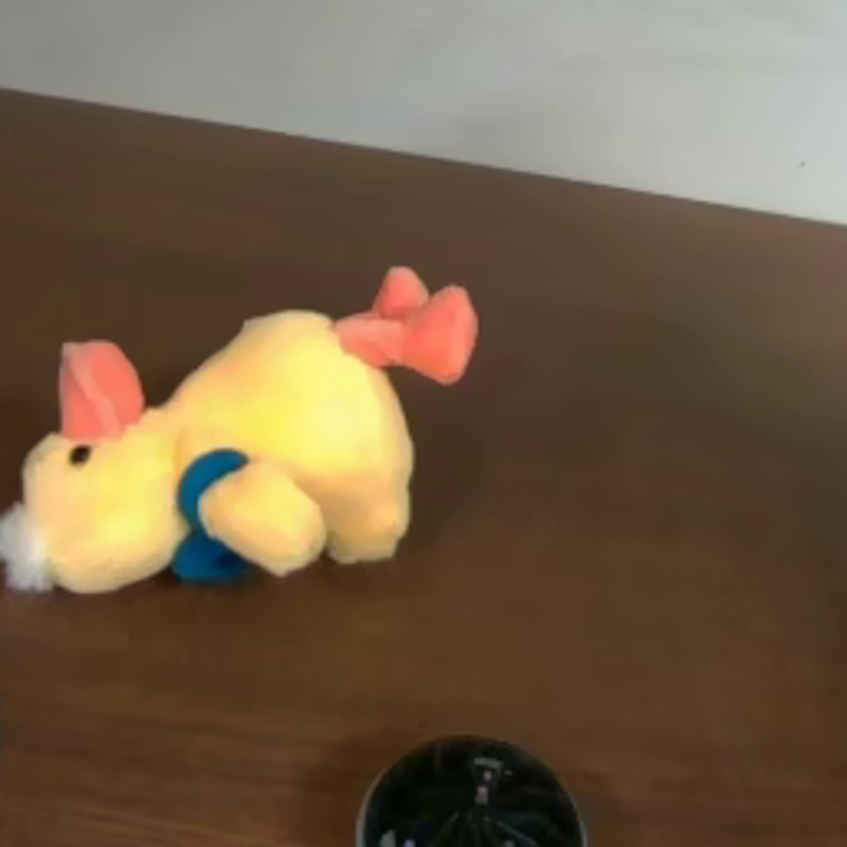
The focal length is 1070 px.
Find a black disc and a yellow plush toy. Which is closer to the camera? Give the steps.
Black disc: pixel (472, 832), depth ≈ 23.7 cm
Yellow plush toy: pixel (229, 482), depth ≈ 29.9 cm
Depths: 23.7 < 29.9
Closer: black disc
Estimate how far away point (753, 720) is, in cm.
30.6
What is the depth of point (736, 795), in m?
0.284
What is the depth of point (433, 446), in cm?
39.3
